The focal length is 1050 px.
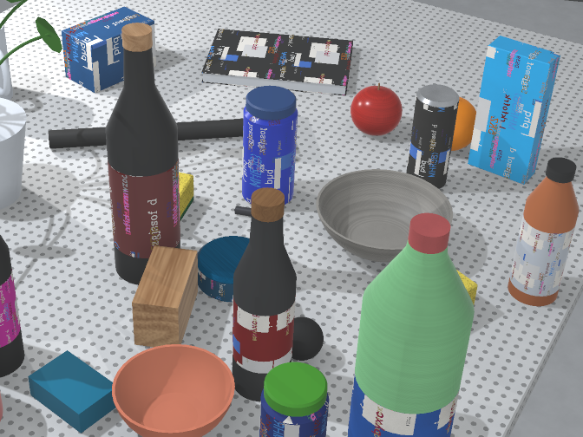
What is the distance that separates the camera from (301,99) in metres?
1.54

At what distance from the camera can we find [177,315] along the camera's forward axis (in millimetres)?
1075

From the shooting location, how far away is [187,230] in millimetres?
1273

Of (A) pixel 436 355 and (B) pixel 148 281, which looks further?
(B) pixel 148 281

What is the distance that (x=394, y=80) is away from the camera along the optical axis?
5.247 ft

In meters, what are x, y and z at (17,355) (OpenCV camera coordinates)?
(-0.279, 0.140, 1.065)

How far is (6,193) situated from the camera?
1.28 m

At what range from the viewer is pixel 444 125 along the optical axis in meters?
1.30

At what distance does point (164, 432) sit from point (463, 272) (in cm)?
44.2

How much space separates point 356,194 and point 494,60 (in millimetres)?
244

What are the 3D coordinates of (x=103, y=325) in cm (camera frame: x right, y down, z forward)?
(-20.3, 11.6, 113.0)

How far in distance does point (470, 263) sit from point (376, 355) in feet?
1.49

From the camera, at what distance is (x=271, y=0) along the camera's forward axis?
181.1 cm

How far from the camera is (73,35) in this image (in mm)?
1507

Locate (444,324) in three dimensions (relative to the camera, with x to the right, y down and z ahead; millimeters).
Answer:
(116, 80, 791)

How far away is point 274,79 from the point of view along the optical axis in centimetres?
155.1

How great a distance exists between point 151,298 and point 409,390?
1.165ft

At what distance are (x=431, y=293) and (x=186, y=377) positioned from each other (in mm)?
354

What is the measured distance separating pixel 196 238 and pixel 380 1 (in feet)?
2.45
